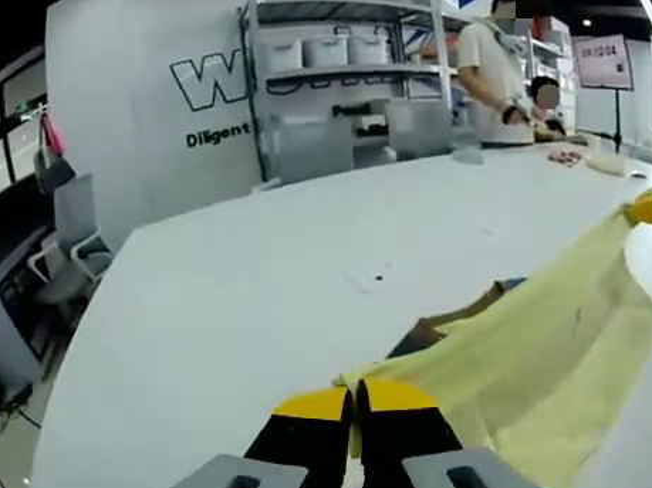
point column 148, row 125 depth value (feet):
6.4
Euclidean distance the white table at column 243, row 304 to point column 361, row 64 (feet):
6.7
nearest pick (the white table at column 243, row 304, point column 220, row 132):
white table at column 243, row 304
depth order point column 129, row 168 vs point column 256, row 264 - farther:
point column 129, row 168
point column 195, row 10 distance from lens (feet):
5.7
